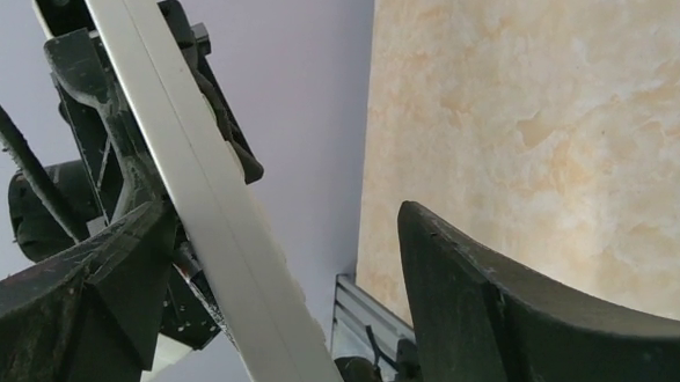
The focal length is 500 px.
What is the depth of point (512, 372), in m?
0.071
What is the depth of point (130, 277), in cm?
10.6
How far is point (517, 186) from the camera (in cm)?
44.9
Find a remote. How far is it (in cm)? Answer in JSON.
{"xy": [199, 197], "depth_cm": 12.8}
